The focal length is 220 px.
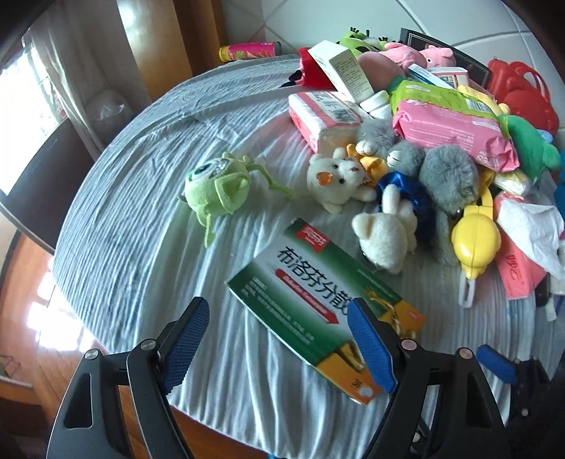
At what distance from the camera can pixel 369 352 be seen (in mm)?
83

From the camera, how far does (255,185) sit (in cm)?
23.8

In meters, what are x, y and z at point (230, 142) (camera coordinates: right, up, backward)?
(-0.071, 0.144, -0.289)

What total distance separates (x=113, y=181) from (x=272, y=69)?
49.2 cm

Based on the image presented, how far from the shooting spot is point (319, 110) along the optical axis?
0.234 meters

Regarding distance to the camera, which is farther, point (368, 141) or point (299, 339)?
point (368, 141)

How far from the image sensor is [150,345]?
69 mm

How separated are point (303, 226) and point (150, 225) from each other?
178 mm

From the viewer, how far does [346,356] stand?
0.137 meters

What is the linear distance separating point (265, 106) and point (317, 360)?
1.283 feet

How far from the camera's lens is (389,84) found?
221 millimetres

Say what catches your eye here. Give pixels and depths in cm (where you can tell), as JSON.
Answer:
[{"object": "red bag", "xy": [523, 92]}, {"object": "white bear", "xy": [335, 180], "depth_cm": 19.6}, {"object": "grey-white cloth", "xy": [141, 219], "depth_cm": 23.4}, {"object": "cream plush", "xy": [385, 233], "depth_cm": 15.3}, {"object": "green one-eyed plush", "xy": [217, 185], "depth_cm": 17.4}]

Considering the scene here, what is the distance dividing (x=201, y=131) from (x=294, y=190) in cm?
21.0

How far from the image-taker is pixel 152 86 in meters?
0.663

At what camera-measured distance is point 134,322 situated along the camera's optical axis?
0.173 metres

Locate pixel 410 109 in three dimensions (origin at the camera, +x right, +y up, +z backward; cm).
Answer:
(13.1, 13.2, -15.8)

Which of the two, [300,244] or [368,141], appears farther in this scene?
[368,141]

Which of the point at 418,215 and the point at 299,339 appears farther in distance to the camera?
the point at 418,215
